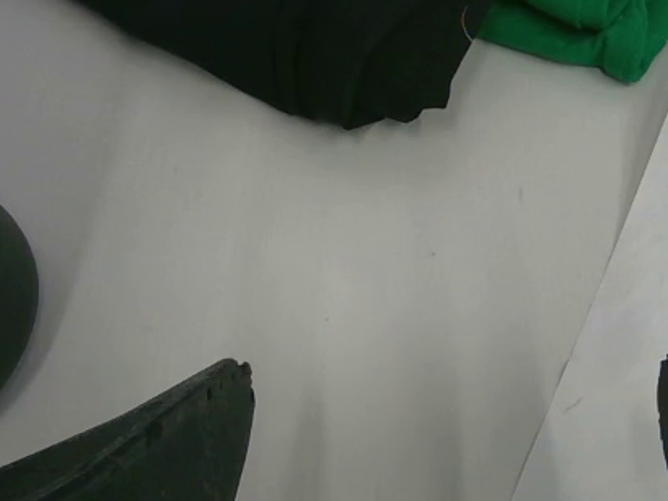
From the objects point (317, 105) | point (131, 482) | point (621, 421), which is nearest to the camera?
point (131, 482)

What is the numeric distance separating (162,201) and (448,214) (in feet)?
0.305

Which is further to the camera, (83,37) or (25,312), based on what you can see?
(83,37)

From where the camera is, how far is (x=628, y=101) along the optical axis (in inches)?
9.51

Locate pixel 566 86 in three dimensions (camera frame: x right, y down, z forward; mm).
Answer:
(85, -60, 247)

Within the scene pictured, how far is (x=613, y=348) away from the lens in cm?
19.6

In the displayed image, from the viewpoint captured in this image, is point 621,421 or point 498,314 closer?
point 621,421

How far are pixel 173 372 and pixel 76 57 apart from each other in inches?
5.26

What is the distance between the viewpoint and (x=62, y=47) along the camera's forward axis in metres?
0.281

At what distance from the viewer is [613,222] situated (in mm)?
217

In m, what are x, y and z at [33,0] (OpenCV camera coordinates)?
(-0.112, -0.095, 0.296)

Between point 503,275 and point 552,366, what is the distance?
3.3 centimetres

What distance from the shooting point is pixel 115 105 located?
26.4cm

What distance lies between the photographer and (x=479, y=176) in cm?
23.2

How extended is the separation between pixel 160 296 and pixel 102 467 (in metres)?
0.132

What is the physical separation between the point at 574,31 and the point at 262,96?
0.113 metres

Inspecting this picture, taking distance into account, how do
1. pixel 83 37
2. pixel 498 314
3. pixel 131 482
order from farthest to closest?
pixel 83 37 > pixel 498 314 > pixel 131 482

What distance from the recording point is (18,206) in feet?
0.808

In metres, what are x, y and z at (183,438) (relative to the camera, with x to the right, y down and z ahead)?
(-0.023, 0.030, 0.115)

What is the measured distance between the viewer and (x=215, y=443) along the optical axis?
0.129 m

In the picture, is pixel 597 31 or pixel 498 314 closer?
pixel 498 314

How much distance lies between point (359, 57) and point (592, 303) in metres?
0.104

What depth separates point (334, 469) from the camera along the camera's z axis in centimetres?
19.0
